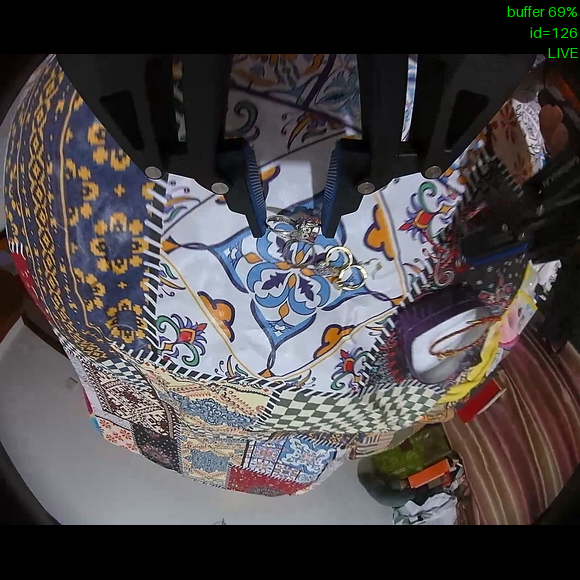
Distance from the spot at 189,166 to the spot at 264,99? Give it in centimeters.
About 6.5 centimetres apart.

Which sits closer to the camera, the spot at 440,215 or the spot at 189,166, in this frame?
Going with the spot at 189,166.

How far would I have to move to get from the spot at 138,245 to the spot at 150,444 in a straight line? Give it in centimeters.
Somewhere around 60.8 centimetres.

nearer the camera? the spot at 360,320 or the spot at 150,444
The spot at 360,320 is closest.

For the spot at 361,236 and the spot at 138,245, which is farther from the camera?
the spot at 361,236

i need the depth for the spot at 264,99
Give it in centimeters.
Depth: 8.6 centimetres.

